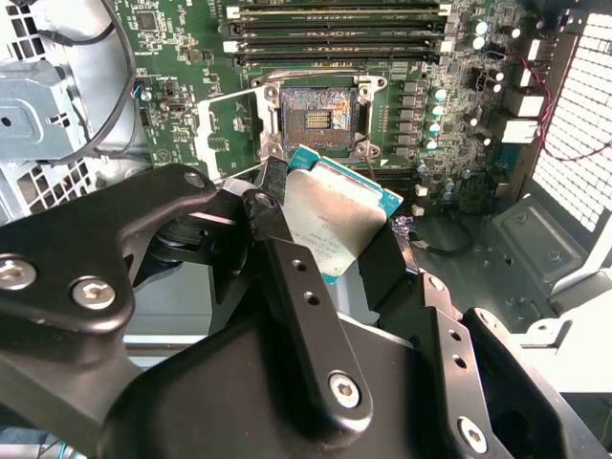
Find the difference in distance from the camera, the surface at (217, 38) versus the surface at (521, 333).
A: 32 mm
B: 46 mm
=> B
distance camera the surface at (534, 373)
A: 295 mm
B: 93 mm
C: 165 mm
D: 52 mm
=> B
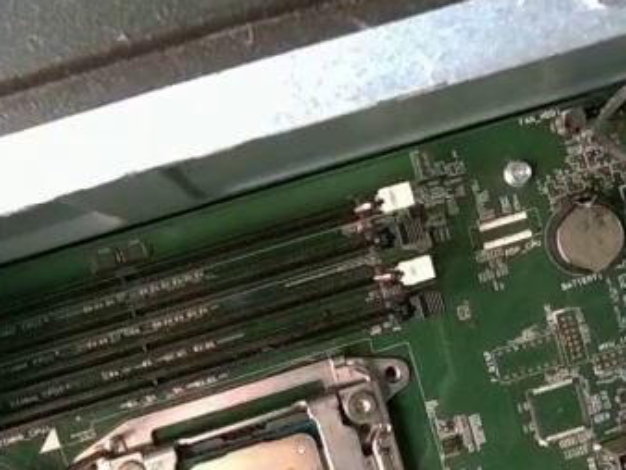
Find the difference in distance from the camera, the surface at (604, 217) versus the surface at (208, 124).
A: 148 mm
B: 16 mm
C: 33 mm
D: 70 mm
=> A
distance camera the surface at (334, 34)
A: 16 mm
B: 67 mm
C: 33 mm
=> B
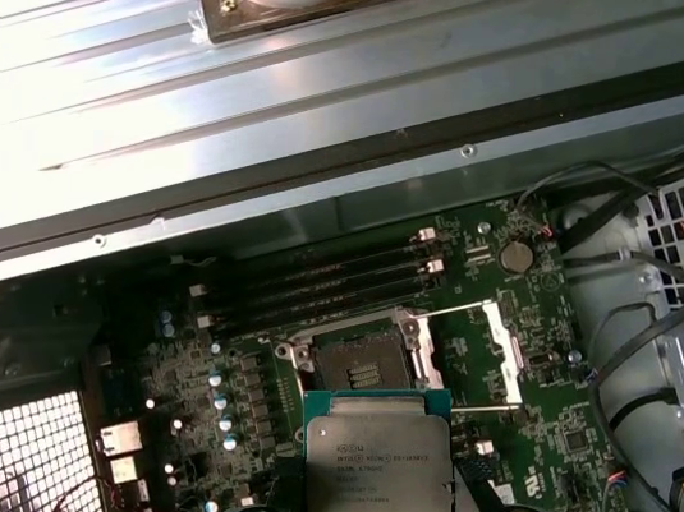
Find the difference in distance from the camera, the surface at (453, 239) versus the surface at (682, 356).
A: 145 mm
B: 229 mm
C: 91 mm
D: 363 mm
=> C
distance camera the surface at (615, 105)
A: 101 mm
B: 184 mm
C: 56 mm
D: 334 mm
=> B
